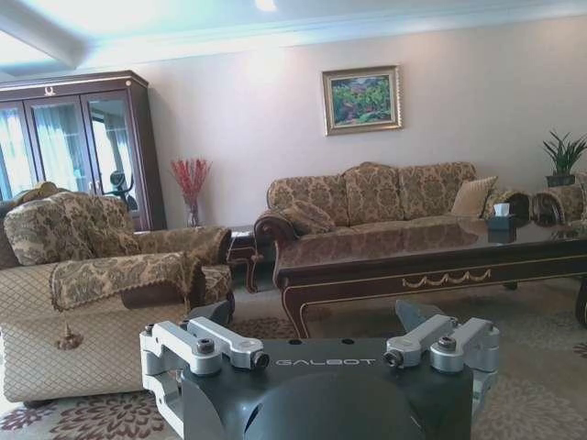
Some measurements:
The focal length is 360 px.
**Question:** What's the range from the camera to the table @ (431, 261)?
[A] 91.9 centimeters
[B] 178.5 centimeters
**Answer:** B

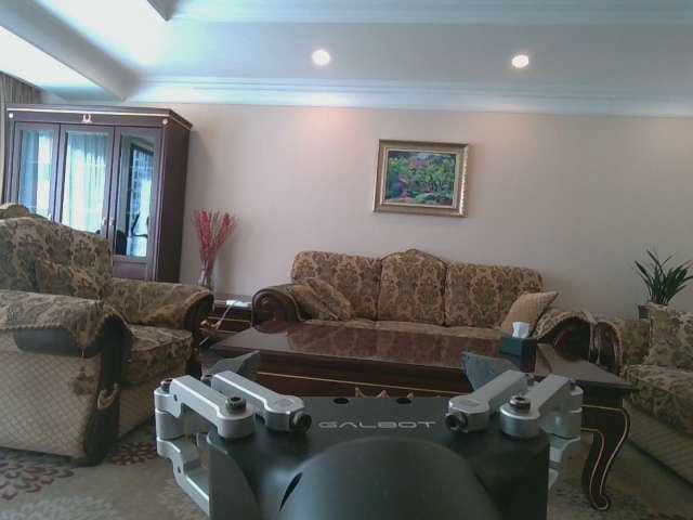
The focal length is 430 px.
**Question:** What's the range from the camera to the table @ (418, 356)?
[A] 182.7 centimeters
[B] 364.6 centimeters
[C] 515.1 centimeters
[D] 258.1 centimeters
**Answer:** A

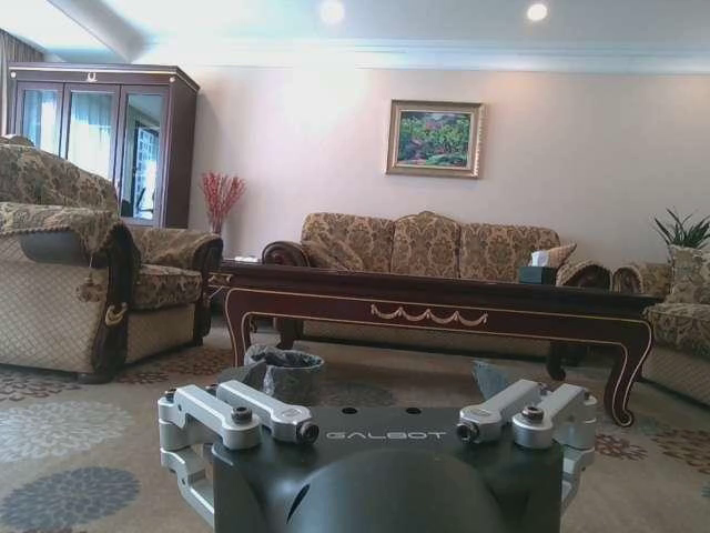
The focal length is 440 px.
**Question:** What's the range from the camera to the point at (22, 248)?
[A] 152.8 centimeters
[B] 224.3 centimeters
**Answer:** A

